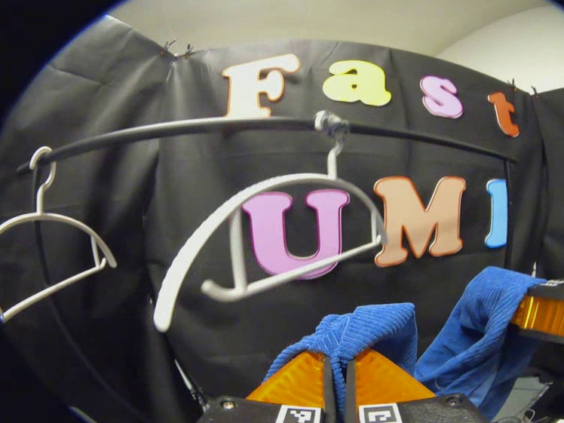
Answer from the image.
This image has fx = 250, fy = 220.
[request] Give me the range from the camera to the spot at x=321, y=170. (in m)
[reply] 0.680 m
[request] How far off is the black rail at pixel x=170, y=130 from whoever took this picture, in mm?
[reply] 219 mm
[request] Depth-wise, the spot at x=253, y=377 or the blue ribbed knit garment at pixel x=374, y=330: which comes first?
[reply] The blue ribbed knit garment at pixel x=374, y=330
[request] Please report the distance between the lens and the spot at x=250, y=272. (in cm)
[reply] 68.9 cm
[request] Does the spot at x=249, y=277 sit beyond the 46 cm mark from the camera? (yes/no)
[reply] Yes
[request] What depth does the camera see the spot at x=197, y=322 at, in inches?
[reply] 26.1 in
